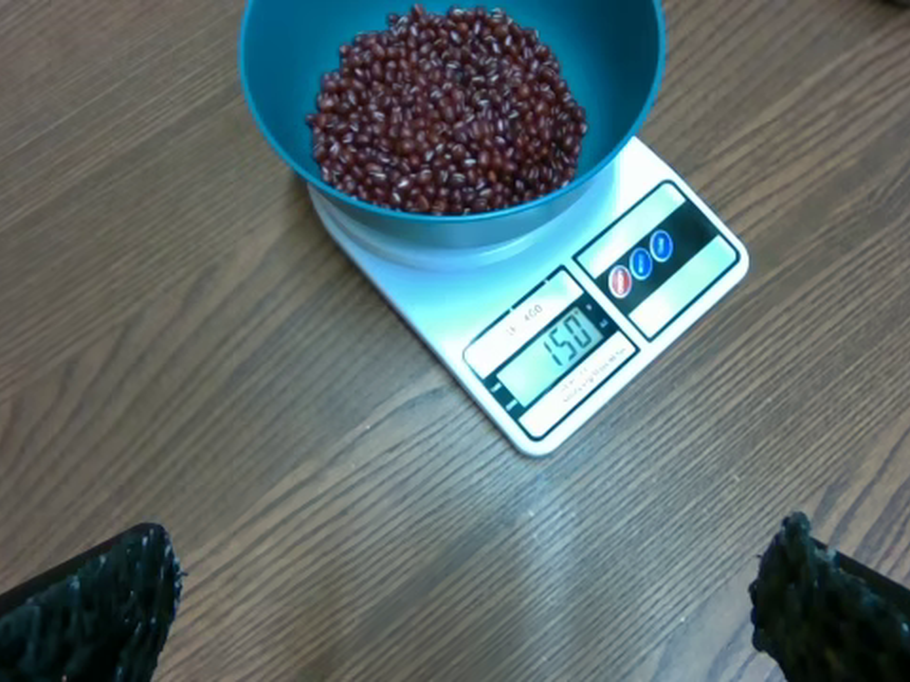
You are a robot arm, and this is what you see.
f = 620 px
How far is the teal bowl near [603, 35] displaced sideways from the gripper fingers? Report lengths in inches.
right: 2.3
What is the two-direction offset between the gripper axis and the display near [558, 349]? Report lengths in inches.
right: 1.5, down: 2.3
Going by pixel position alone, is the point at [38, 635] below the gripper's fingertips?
yes
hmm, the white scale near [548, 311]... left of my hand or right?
right
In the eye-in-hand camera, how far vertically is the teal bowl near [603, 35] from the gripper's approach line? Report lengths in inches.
up: 3.0
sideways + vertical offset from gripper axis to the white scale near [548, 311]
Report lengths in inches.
right: 1.3, down: 1.7
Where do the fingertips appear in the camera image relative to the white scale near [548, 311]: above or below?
below
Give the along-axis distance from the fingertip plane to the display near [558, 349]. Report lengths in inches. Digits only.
7.4
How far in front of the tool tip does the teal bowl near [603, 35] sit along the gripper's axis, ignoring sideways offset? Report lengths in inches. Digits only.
9.6
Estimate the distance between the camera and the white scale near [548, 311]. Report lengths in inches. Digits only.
11.6
